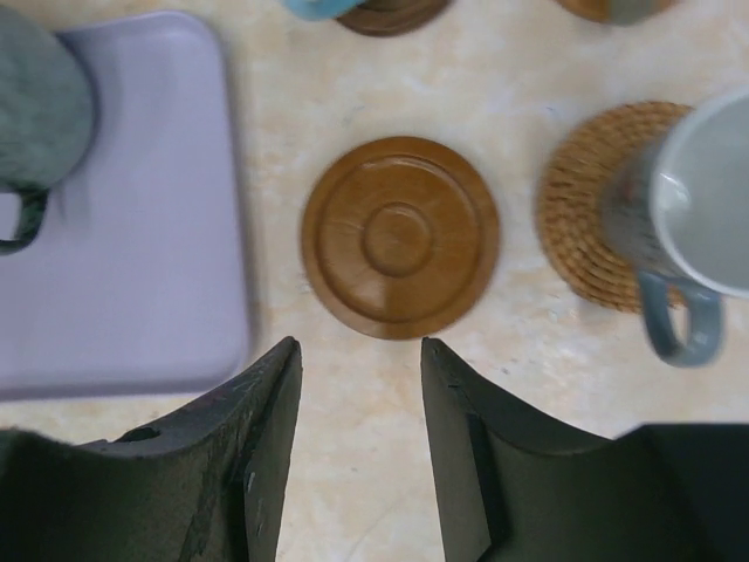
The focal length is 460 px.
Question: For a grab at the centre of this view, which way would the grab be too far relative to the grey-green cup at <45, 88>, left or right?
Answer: right

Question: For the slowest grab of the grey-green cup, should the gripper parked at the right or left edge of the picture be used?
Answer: right

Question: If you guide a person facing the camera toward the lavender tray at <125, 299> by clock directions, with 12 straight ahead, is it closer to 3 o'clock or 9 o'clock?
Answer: 3 o'clock

